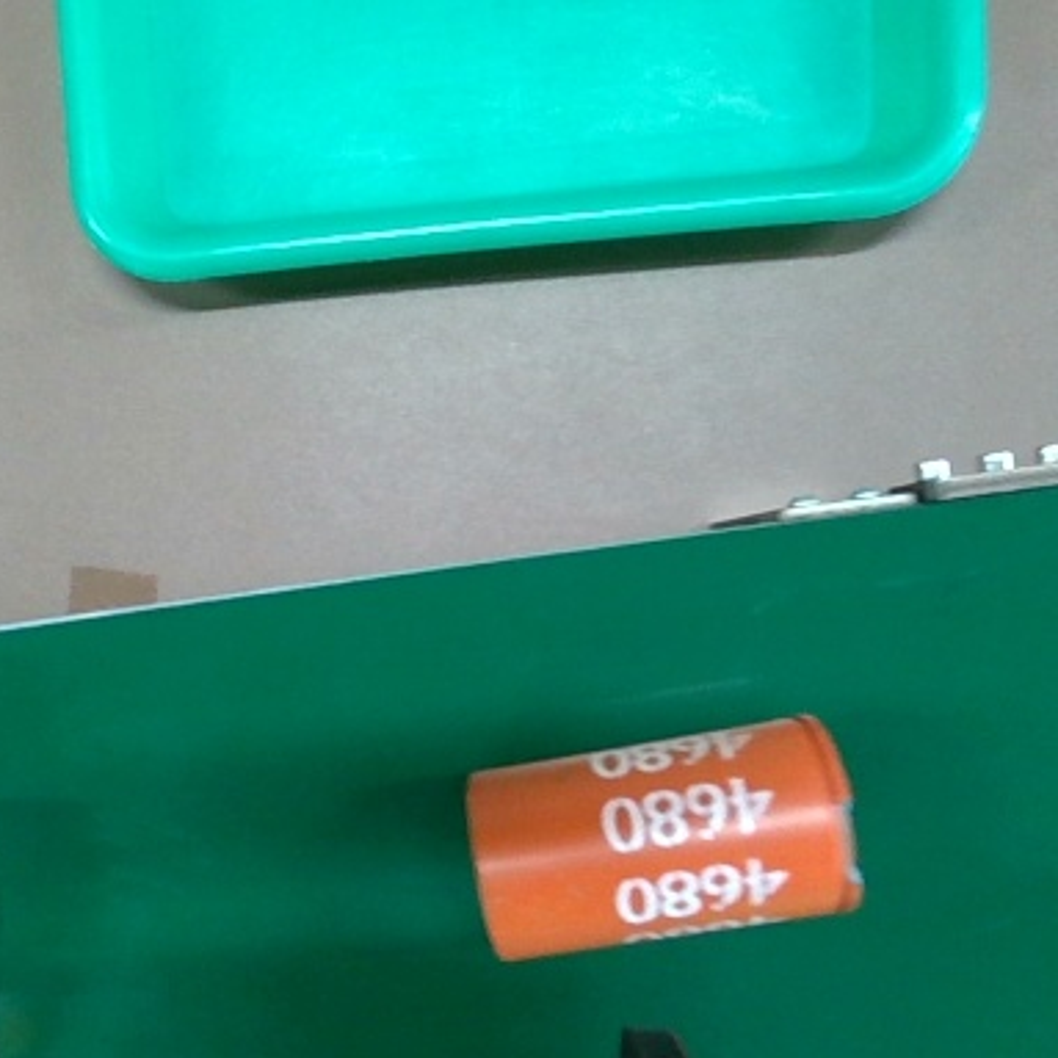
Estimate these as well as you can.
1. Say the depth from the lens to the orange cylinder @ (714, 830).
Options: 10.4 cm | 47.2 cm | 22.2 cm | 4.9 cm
22.2 cm
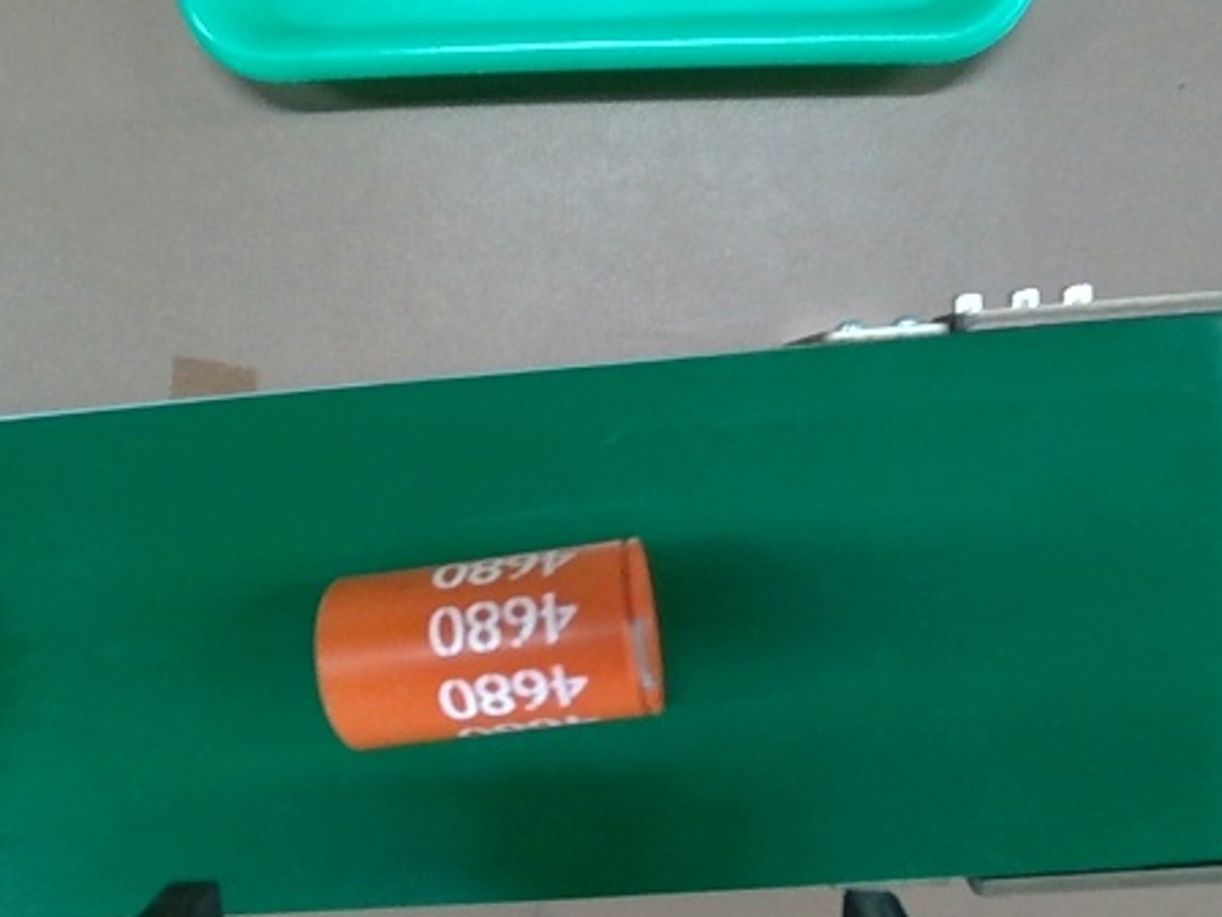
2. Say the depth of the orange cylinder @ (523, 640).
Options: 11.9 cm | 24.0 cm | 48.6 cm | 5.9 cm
24.0 cm
